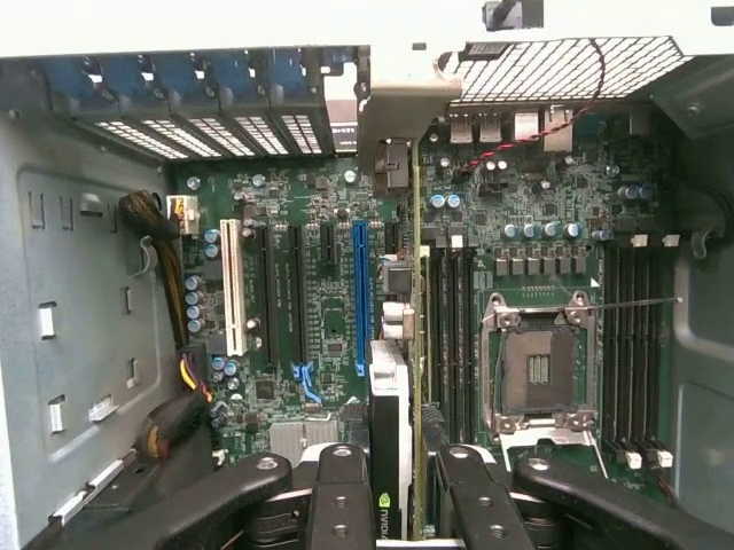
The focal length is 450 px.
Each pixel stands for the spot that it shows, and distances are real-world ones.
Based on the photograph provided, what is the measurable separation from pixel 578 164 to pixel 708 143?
0.226ft

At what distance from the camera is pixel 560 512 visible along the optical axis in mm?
93

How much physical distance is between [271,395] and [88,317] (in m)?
0.13

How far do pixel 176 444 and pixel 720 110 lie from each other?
0.32 meters

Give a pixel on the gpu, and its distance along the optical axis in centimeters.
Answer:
(390, 395), 12.8 centimeters

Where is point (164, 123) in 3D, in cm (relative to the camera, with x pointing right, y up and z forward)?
(-8.8, 6.9, 19.7)

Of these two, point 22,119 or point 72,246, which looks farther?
point 72,246

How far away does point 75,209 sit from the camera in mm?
194

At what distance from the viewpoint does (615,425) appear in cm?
30.3

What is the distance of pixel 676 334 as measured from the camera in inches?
11.74

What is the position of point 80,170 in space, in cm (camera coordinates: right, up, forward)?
(-12.7, 4.9, 19.9)

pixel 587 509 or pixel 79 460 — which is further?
pixel 79 460

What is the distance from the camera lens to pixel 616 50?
0.19 metres

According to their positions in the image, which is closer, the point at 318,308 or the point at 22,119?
the point at 22,119

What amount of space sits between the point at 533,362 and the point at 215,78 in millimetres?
250

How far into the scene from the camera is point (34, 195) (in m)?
0.17

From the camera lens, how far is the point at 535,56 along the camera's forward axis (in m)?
0.19

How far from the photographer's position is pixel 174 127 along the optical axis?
0.20 m

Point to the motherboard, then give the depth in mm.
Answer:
(309, 297), 294 mm
